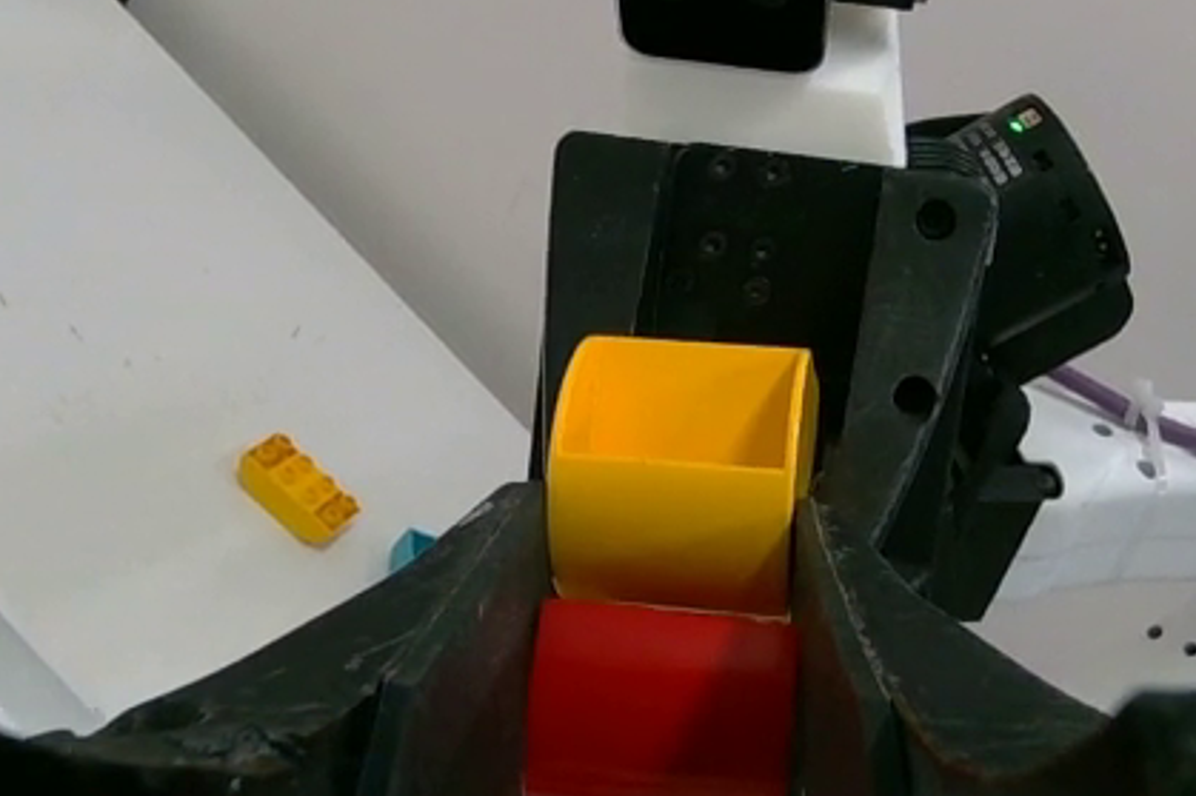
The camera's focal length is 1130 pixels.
Prompt: If only the right half of the picture were kept, would the small yellow brick at (301,492) be cropped out?
Response: yes

Prompt: Sliding the red lego at (660,731) straight sideways in the image until it meets the small yellow brick at (301,492), which direction would it travel: right or left?
Response: left

Prompt: To stretch a string straight from the camera to one object, which needs the shorter string, the red lego at (660,731) or the small yellow brick at (301,492)?
Response: the red lego

Prompt: Would it be correct to say the red lego at (660,731) sits farther from the lens than the small yellow brick at (301,492)?
Response: no

